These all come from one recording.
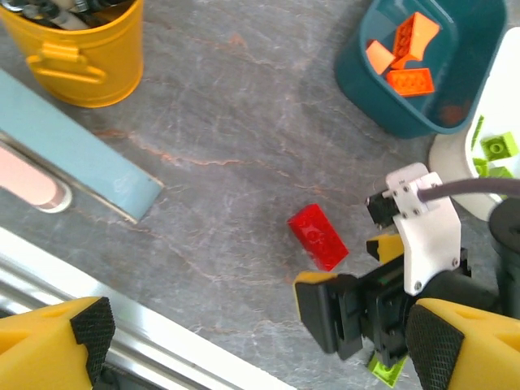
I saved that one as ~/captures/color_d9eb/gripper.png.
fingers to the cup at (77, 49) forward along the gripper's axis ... 13.9 centimeters
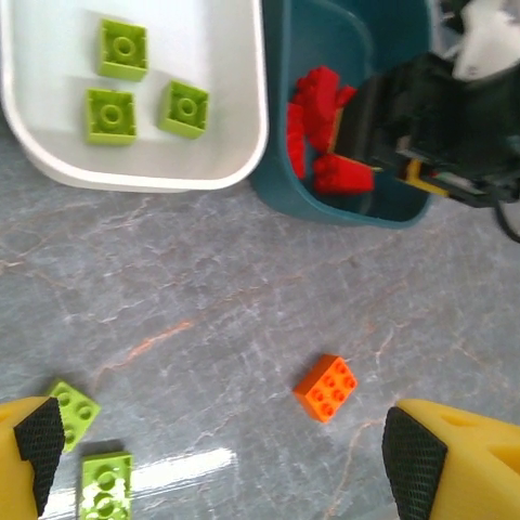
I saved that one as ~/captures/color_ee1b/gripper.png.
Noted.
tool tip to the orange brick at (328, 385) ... 28.1 centimeters
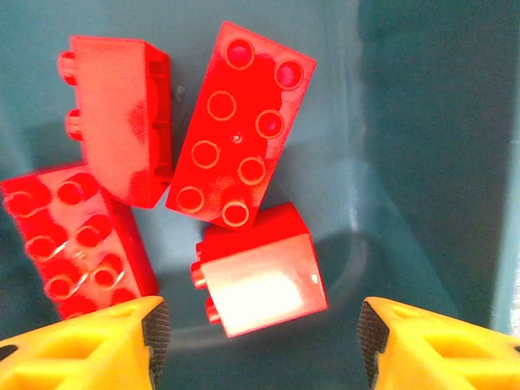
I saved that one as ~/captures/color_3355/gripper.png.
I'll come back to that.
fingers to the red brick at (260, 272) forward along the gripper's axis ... 1.7 centimeters
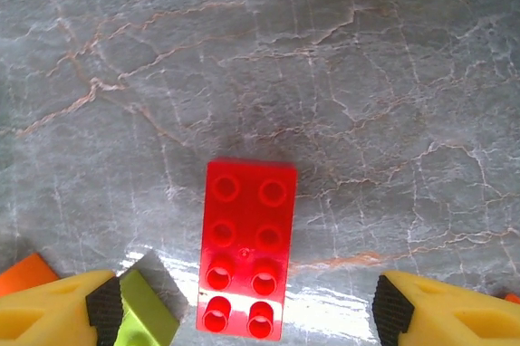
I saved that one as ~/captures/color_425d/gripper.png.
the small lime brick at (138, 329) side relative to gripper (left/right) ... left
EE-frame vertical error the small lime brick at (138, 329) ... 4.5 centimeters down
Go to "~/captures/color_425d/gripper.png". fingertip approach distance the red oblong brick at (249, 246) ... 3.0 centimeters
